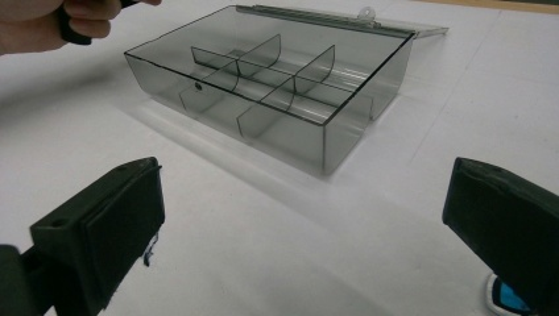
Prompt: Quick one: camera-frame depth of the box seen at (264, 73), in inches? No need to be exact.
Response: The box seen at (264, 73) sits about 9 in away.

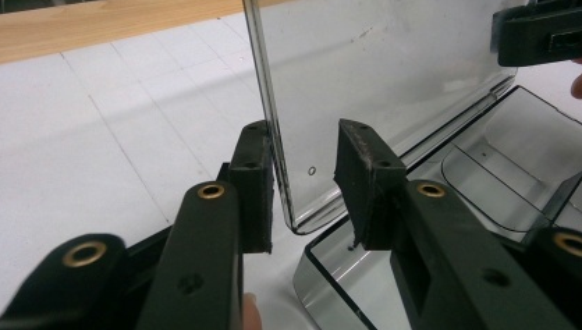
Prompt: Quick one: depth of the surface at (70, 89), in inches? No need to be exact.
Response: The surface at (70, 89) sits about 7 in away.

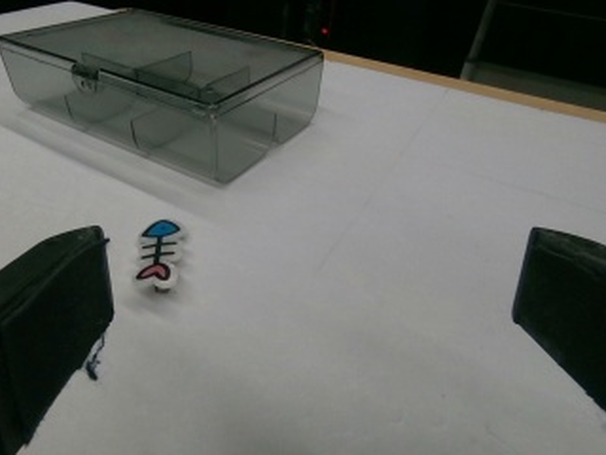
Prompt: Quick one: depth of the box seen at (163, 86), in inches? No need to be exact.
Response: The box seen at (163, 86) sits about 8 in away.

